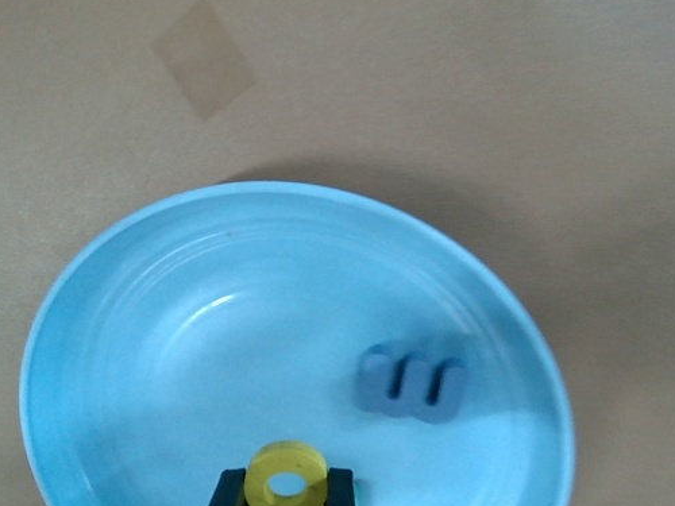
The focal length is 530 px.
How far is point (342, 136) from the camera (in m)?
0.169
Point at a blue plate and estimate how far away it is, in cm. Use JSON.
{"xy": [203, 336], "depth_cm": 19.4}
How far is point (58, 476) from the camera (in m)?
0.203
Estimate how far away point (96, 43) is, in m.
0.170
